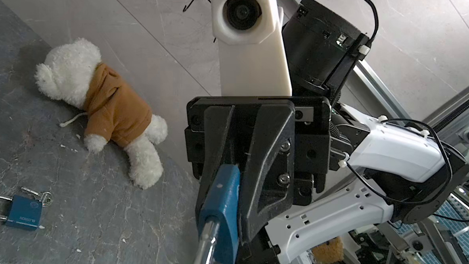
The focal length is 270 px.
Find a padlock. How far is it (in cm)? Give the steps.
Pixel: (25, 212)
Endpoints: (8, 225), (14, 195)
Apparent size = sqrt((14 - 8)^2 + (225 - 195)^2) = 31 px
Actual size: about 3.5 cm
Depth = focal length * actual size / apparent size = 270 * 3.5 / 31 = 30.5 cm
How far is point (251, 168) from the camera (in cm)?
13.6
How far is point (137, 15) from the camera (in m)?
0.656
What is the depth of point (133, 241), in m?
0.441
